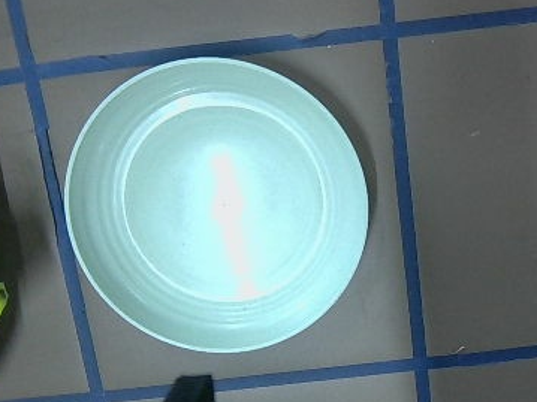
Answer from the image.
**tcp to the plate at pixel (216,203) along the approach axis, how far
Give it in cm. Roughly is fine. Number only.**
32

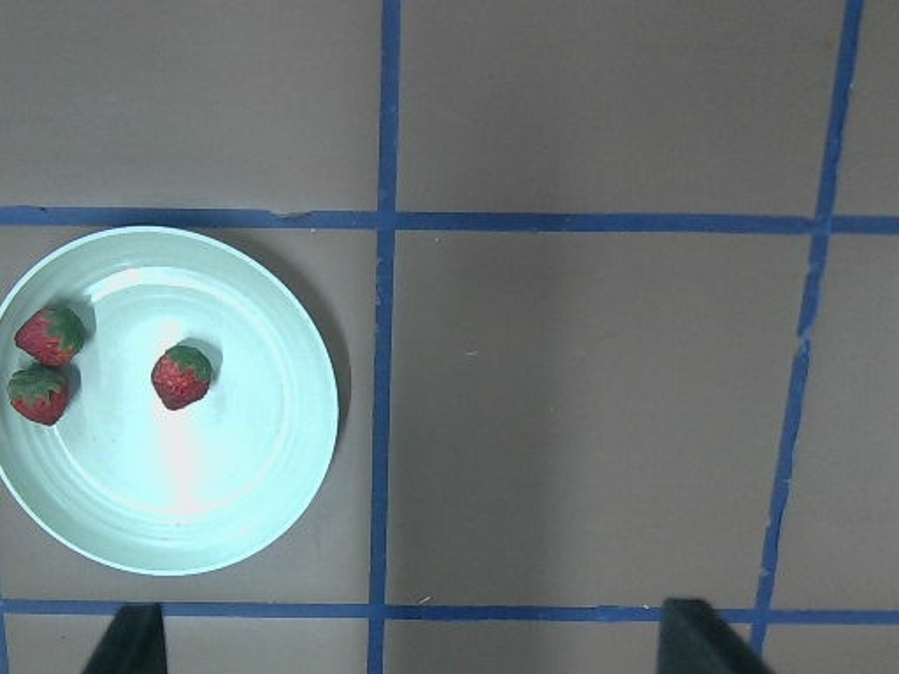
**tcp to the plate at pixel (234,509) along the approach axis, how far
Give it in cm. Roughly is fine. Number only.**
31

